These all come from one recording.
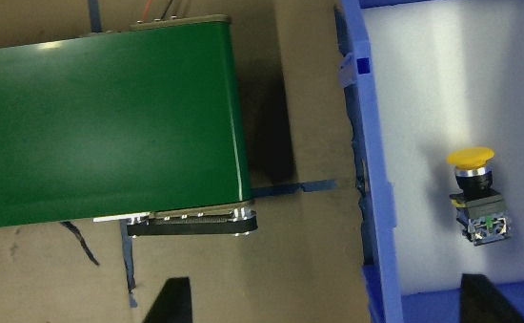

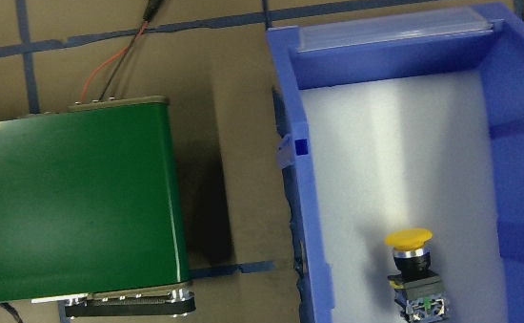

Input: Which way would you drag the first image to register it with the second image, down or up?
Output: Down.
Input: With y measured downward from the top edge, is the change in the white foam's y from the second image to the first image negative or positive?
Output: Negative.
